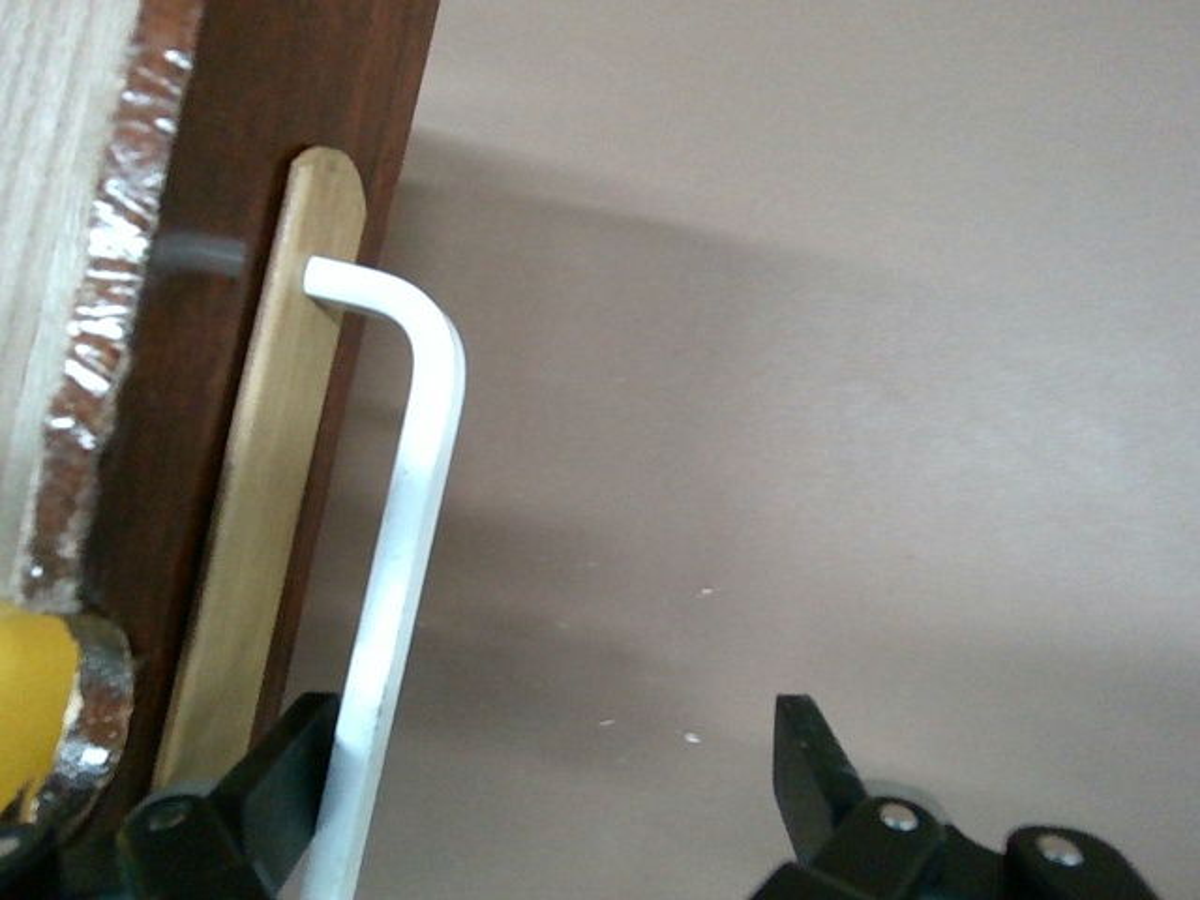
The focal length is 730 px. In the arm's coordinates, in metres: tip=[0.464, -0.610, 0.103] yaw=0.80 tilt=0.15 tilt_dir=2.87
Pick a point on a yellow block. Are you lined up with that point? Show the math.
Yellow block: pixel (40, 651)
Spot straight below the gripper: (602, 634)
Error right in the picture ≈ -0.066 m
Error up in the picture ≈ 0.033 m (measured in the arm's xy plane; from this camera angle, the point appears below the landing spot)
Picture right, in the arm's axes = (cos(yaw), sin(yaw)) = (cos(0.80), sin(0.80)) = (0.697, 0.717)
Picture up, in the arm's axes = (-sin(yaw), cos(yaw)) = (-0.717, 0.697)
Move = error right · picture right + error up · picture up = -0.066 · (0.697, 0.717) + 0.033 · (-0.717, 0.697) = (-0.070, -0.024) m
New position = tip + move = (0.464, -0.610) + (-0.070, -0.024) = (0.394, -0.634) m
Distance to move = √((-0.070)² + (-0.024)²) = 0.074 m
Lined up (within 0.02 m)? 0.074 ≥ 0.02, so no
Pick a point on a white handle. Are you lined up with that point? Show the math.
White handle: pixel (360, 289)
Spot straight below the gripper: (602, 634)
Error right in the picture ≈ -0.030 m
Error up in the picture ≈ 0.092 m
Picture right, in the arm's axes = (cos(yaw), sin(yaw)) = (cos(0.80), sin(0.80)) = (0.697, 0.717)
Picture up, in the arm's axes = (-sin(yaw), cos(yaw)) = (-0.717, 0.697)
Move = error right · picture right + error up · picture up = -0.030 · (0.697, 0.717) + 0.092 · (-0.717, 0.697) = (-0.087, 0.043) m
New position = tip + move = (0.464, -0.610) + (-0.087, 0.043) = (0.377, -0.567) m
Distance to move = √((-0.087)² + 0.043²) = 0.097 m
Lined up (within 0.02 m)? 0.097 ≥ 0.02, so no
